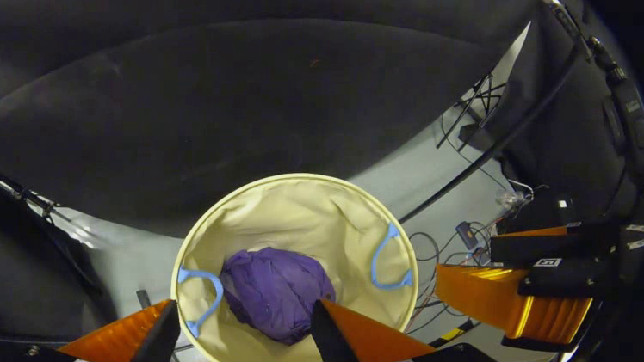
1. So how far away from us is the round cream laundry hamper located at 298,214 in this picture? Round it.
Around 51 centimetres
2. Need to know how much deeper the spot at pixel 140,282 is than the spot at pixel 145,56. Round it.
Around 29 centimetres
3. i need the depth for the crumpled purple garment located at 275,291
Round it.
Around 50 centimetres
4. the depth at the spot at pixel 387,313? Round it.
Around 37 centimetres
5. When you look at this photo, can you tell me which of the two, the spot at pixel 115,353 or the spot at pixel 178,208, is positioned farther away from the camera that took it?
The spot at pixel 178,208
